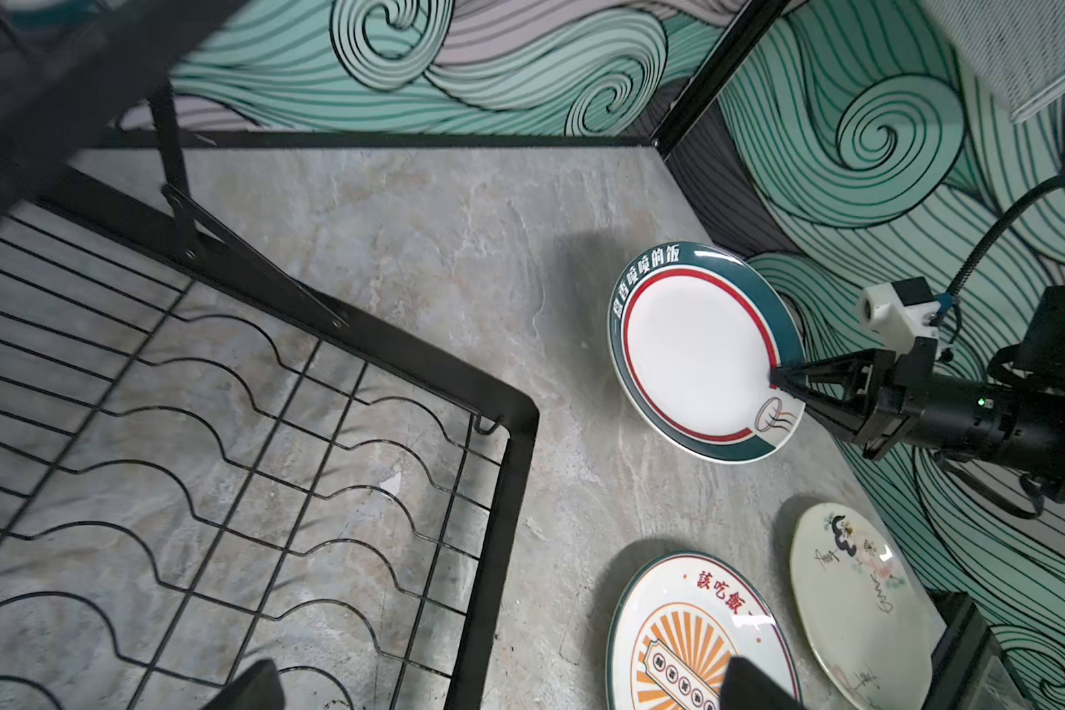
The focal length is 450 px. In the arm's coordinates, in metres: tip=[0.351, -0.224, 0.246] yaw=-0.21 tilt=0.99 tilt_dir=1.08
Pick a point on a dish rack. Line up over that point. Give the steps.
Dish rack: at (183, 477)
Going straight down, the gripper lands at: (363, 661)
Offset right in the image ≈ -0.118 m
Offset up in the image ≈ 0.093 m
Image right, in the arm's axes = (cos(yaw), sin(yaw)) = (cos(-0.21), sin(-0.21)) = (0.978, -0.208)
Image up, in the arm's axes = (-sin(yaw), cos(yaw)) = (0.208, 0.978)
Move = offset right × image right + offset up × image up = -0.118 × (0.978, -0.208) + 0.093 × (0.208, 0.978) = (-0.096, 0.115) m
Goal = tip + move = (0.351, -0.224) + (-0.096, 0.115) = (0.255, -0.109) m
Length of the move = √((-0.096)² + 0.115²) = 0.150 m
Lined up before moving (within 0.02 m)? 0.150 ≥ 0.02, so no
